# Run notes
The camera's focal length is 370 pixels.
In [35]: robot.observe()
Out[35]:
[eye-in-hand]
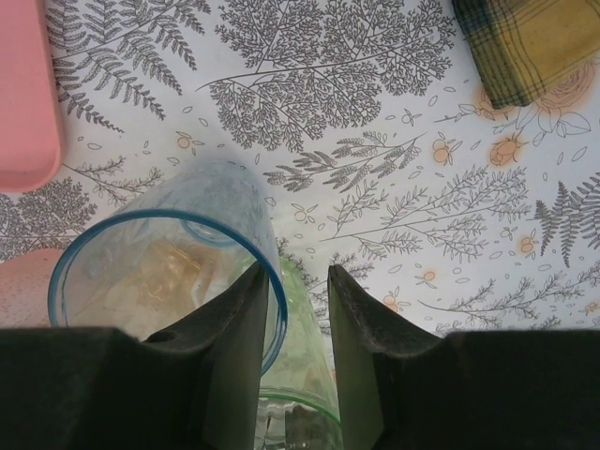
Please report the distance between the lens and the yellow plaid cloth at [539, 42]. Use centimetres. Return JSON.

{"estimate_cm": 20.6}

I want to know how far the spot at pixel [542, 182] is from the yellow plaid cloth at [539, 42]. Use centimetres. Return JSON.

{"estimate_cm": 10.3}

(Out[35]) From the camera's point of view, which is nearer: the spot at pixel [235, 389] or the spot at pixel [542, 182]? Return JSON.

{"estimate": "spot at pixel [235, 389]"}

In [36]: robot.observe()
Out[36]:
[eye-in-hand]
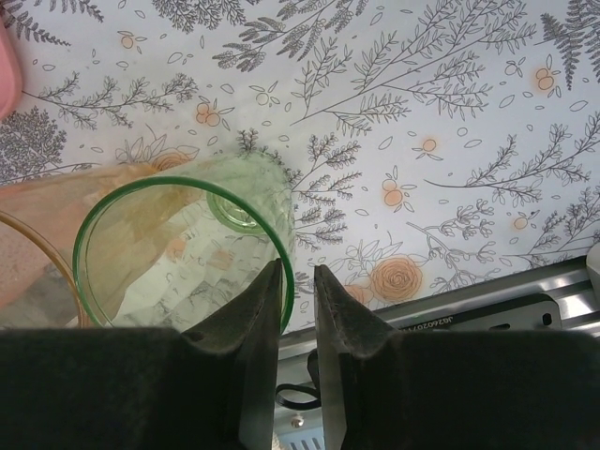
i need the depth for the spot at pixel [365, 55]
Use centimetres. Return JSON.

{"estimate_cm": 23.2}

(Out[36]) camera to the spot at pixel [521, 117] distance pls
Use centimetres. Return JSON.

{"estimate_cm": 23.9}

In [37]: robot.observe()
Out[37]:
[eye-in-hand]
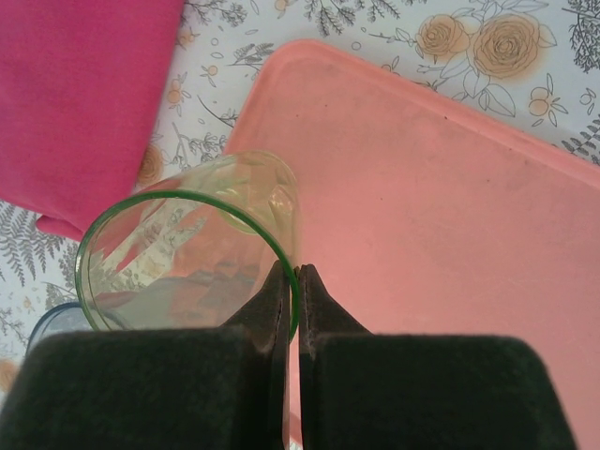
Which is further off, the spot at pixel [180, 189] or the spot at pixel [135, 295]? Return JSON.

{"estimate": "spot at pixel [135, 295]"}

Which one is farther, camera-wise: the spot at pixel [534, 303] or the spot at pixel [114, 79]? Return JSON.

{"estimate": "spot at pixel [114, 79]"}

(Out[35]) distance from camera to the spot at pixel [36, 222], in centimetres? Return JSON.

{"estimate_cm": 26.0}

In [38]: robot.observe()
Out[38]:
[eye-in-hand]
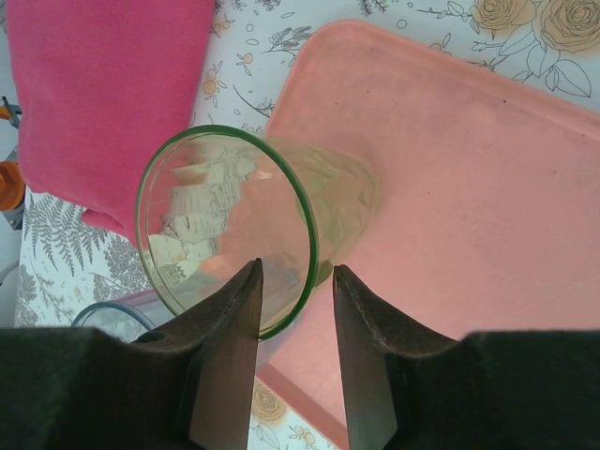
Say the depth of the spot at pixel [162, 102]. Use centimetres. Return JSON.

{"estimate_cm": 30.0}

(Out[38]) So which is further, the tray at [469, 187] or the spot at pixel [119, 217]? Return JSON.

{"estimate": "spot at pixel [119, 217]"}

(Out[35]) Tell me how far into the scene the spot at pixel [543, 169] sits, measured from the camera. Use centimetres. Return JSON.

{"estimate_cm": 26.3}

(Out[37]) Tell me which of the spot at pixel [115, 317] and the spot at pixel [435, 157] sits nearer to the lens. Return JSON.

{"estimate": "spot at pixel [115, 317]"}

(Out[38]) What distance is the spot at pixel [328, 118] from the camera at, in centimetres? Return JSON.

{"estimate_cm": 26.1}

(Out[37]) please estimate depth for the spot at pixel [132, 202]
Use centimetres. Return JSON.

{"estimate_cm": 13.2}

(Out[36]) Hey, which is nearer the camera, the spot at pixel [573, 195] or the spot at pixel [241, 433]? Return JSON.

{"estimate": "spot at pixel [241, 433]"}

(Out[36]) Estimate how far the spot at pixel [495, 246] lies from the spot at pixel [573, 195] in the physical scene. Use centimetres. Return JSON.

{"estimate_cm": 6.1}

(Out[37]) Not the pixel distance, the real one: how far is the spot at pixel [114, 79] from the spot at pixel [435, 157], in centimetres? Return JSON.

{"estimate_cm": 26.1}

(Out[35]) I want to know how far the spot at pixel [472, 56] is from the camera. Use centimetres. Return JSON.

{"estimate_cm": 22.2}

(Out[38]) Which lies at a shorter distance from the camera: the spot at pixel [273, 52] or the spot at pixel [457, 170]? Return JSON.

{"estimate": "spot at pixel [457, 170]"}

